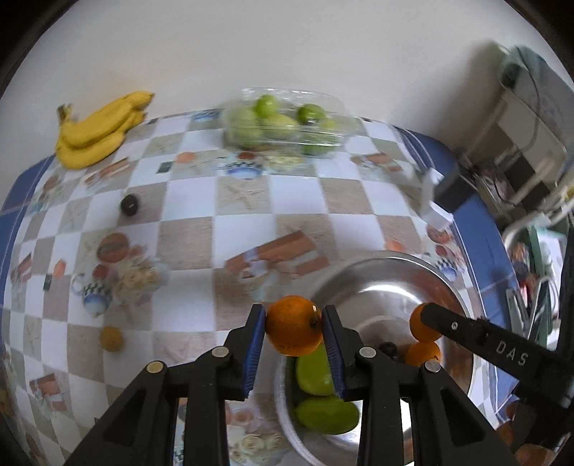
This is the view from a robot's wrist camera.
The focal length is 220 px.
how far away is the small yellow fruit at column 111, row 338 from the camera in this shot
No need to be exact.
15 cm
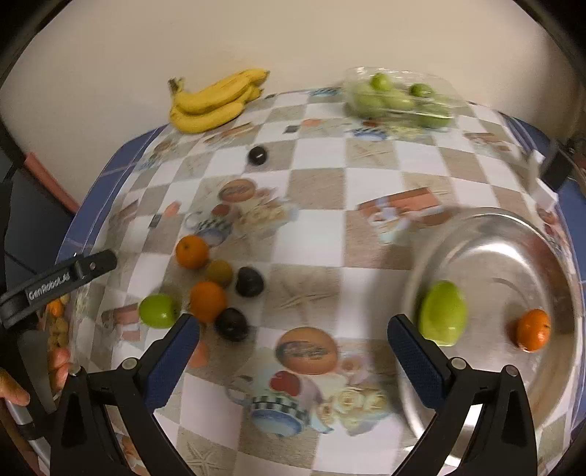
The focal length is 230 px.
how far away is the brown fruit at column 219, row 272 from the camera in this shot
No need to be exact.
20 cm
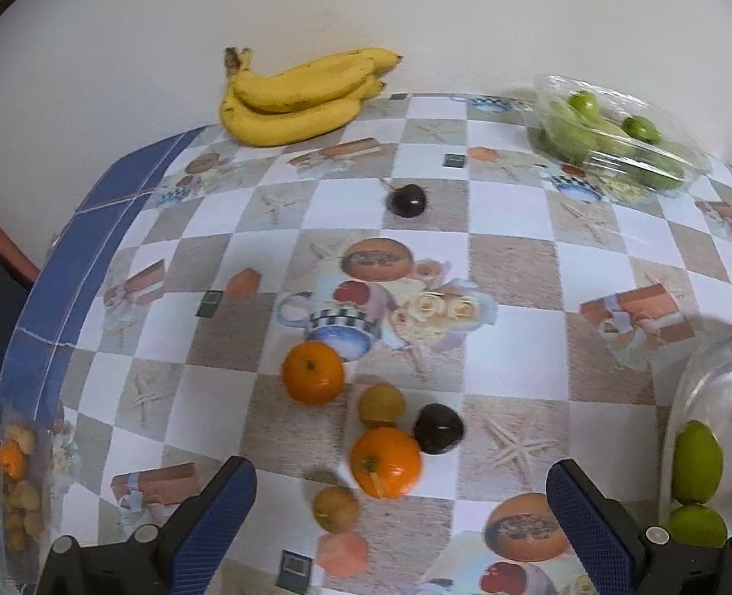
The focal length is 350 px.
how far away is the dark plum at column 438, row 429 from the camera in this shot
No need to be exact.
16 cm
